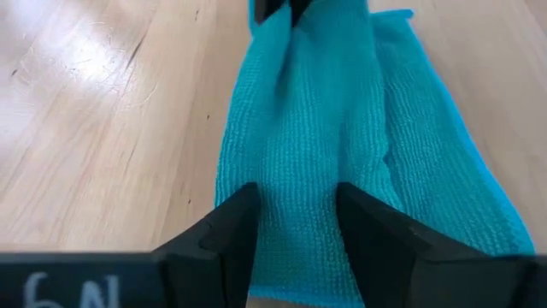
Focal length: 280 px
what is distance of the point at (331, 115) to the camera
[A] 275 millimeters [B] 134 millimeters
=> B
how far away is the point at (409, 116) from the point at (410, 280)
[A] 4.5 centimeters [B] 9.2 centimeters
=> B
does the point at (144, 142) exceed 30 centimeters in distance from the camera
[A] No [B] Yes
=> A
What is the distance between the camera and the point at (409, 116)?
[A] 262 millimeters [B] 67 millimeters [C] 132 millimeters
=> C
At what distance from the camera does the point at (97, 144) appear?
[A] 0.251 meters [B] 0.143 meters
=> B
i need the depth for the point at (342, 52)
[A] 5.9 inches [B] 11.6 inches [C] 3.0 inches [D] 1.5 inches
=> A
